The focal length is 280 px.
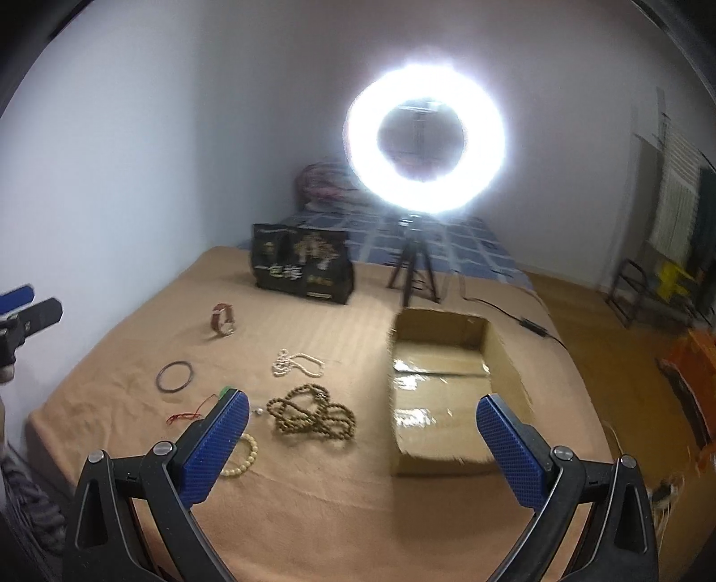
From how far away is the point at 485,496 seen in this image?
0.241 metres

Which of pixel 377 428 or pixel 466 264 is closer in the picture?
pixel 377 428

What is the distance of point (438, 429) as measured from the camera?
1.051ft

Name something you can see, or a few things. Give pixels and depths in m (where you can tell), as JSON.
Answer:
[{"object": "brown bead necklace", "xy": [313, 413]}, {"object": "open cardboard box", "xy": [452, 384], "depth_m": 0.386}]

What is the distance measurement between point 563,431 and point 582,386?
14.3 cm

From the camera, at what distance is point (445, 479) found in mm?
264

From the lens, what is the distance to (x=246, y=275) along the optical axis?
2.160 feet

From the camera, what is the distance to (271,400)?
335 mm

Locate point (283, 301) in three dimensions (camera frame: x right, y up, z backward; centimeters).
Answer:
(-16.2, 2.1, -56.8)

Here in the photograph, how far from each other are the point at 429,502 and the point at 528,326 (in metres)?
0.451

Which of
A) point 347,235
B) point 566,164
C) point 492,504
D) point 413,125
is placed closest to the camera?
point 492,504

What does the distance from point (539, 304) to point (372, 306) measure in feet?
1.526

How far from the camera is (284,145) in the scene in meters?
1.039

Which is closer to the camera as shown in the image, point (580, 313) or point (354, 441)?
point (354, 441)

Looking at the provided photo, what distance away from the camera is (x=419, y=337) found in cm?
46.5

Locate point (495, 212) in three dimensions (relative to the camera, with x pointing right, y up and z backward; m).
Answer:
(0.886, 0.646, -1.566)

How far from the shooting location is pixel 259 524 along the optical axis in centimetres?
20.8

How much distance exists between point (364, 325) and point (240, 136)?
0.790 m
